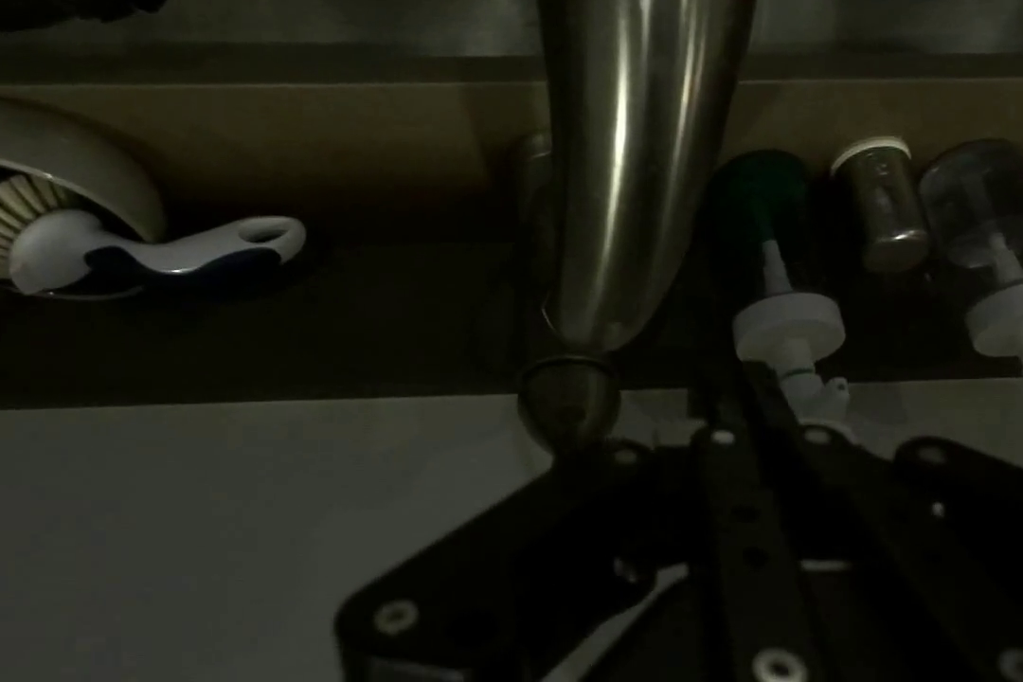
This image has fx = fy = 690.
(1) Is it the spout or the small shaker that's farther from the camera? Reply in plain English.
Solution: The small shaker is deeper.
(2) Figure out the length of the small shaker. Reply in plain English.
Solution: Around 3.1 in, longest side.
